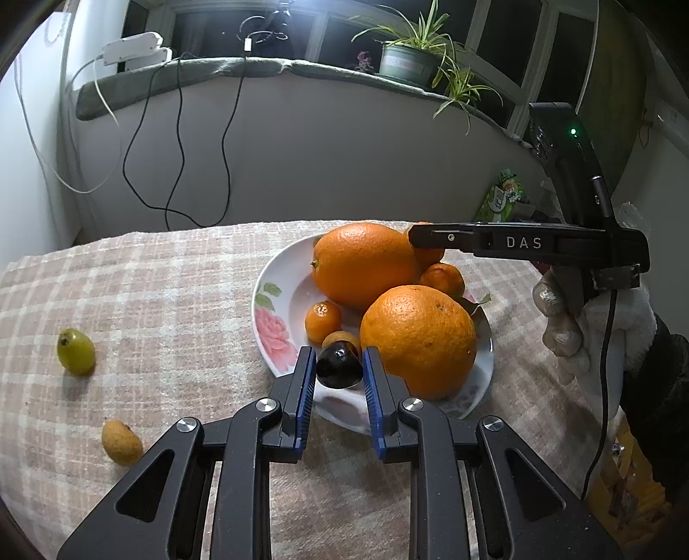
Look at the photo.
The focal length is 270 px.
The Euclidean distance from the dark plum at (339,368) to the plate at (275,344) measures 0.048 metres.
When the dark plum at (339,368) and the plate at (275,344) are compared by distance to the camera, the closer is the dark plum.
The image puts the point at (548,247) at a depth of 0.106 metres.
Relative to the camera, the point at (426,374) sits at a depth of 0.125 metres.
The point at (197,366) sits 0.152 metres from the camera.
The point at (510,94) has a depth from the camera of 1.201 metres.
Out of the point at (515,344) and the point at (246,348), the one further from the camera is the point at (515,344).
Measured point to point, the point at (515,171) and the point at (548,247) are 0.935 metres apart.
